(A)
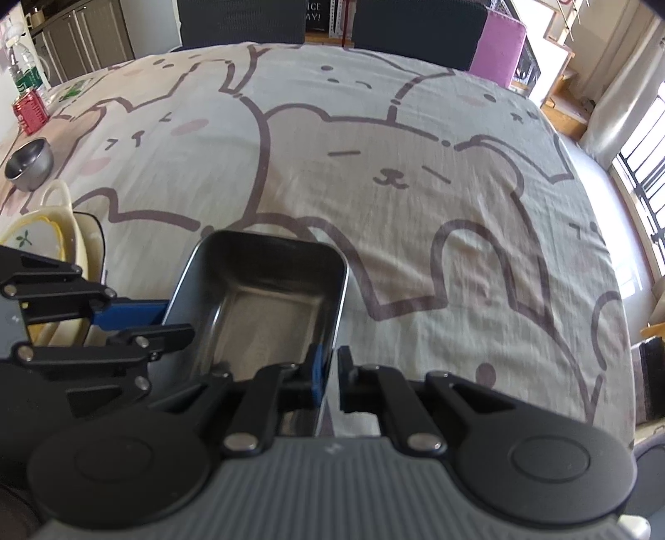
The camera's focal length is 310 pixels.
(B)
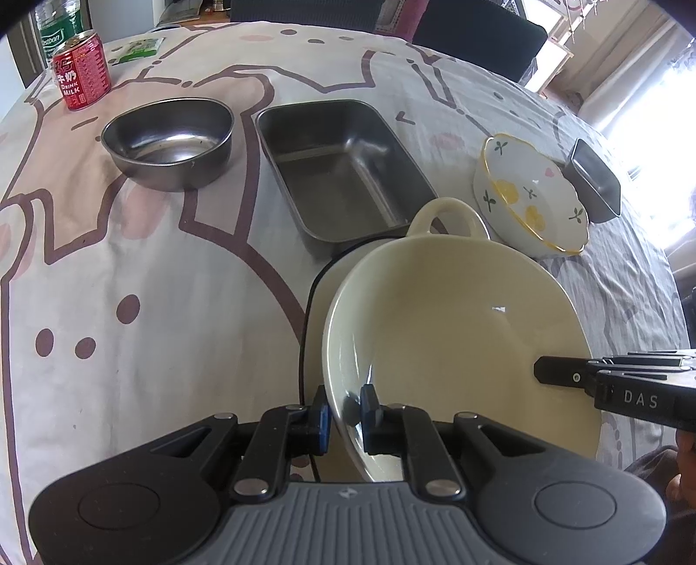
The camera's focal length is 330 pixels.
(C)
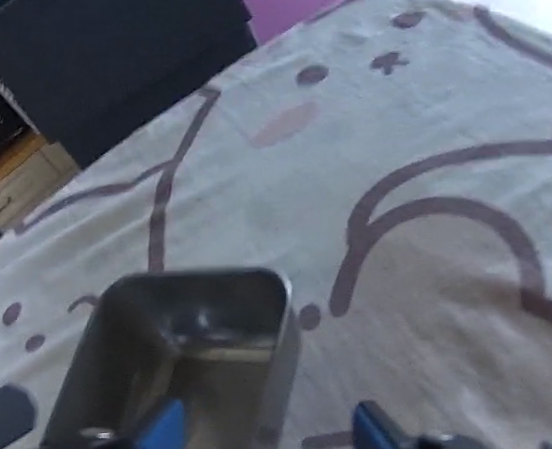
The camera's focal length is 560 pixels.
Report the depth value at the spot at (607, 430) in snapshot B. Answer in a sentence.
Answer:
I'd estimate 25.8 centimeters.
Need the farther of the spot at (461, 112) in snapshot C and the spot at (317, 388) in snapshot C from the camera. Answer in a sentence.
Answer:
It's the spot at (461, 112) in snapshot C.
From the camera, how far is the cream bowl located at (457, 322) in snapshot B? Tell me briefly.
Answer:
Roughly 20.6 centimeters from the viewpoint.
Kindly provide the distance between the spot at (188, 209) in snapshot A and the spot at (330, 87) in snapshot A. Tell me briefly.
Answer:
Looks like 27.4 centimeters.
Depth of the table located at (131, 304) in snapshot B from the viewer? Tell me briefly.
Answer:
Approximately 19.4 centimeters.
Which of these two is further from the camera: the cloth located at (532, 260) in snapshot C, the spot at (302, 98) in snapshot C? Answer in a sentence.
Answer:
It would be the spot at (302, 98) in snapshot C.
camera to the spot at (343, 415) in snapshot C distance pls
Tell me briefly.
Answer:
23.4 centimeters.
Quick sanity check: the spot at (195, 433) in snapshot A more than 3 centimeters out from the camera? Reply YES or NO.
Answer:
YES
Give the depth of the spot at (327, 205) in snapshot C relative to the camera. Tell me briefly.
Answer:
Approximately 32.1 centimeters.
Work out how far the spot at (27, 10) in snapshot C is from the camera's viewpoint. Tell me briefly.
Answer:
Close to 74.3 centimeters.
